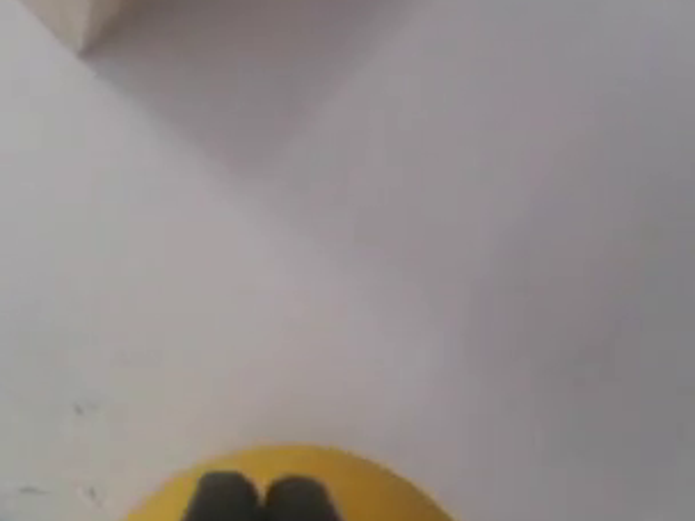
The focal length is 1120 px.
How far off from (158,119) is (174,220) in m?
0.017

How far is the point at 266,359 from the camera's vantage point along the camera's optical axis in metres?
0.186

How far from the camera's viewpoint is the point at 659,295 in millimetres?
209

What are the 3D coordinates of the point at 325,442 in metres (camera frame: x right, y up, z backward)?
(-0.004, -0.030, -0.187)

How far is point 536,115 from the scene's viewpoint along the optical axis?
206mm

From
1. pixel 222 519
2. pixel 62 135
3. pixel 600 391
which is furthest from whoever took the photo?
pixel 600 391

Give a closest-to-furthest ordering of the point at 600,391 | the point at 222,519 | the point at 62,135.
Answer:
the point at 222,519
the point at 62,135
the point at 600,391

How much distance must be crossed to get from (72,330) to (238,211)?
0.034m

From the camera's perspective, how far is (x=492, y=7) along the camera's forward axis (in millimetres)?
206

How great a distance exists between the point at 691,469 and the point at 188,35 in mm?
117

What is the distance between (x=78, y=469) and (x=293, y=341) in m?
0.041

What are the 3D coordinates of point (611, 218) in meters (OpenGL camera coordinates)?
(0.047, 0.007, -0.208)

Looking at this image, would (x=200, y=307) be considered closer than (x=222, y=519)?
No

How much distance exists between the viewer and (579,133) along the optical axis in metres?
0.208

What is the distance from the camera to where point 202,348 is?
0.600 feet

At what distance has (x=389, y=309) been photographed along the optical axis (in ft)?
0.635

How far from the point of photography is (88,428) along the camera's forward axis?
17.6 cm

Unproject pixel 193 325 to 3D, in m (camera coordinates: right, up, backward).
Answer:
(-0.025, -0.011, -0.183)

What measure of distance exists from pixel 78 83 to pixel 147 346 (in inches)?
1.74

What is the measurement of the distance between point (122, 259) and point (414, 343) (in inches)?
2.04

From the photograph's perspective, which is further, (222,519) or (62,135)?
(62,135)

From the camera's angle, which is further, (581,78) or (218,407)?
(581,78)

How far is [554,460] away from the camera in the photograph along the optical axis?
19.9 cm
